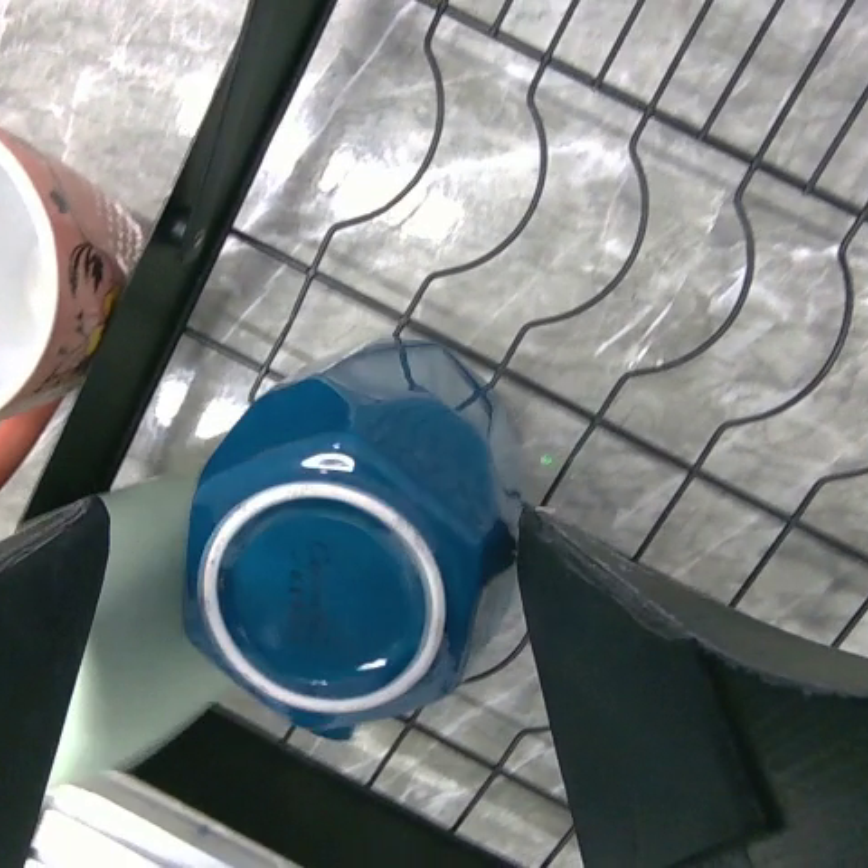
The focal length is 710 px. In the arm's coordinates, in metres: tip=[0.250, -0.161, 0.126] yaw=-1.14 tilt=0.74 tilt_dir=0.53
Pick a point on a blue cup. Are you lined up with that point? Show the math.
Blue cup: pixel (342, 559)
Spot straight below the gripper: (311, 522)
Offset right in the picture: about 0.008 m
Offset up in the picture: about -0.005 m
Picture right, in the arm's axes = (cos(yaw), sin(yaw)) = (cos(-1.14), sin(-1.14)) = (0.418, -0.909)
Picture up, in the arm's axes = (-sin(yaw), cos(yaw)) = (0.909, 0.418)
Move = offset right * picture right + offset up * picture up = 0.008 * (0.418, -0.909) + (-0.005) * (0.909, 0.418) = (-0.001, -0.009) m
New position = tip + move = (0.250, -0.161) + (-0.001, -0.009) = (0.249, -0.170) m
Distance to move = sqrt((-0.001)^2 + (-0.009)^2) = 0.009 m
Lined up (within 0.02 m)? 0.009 < 0.02, so yes
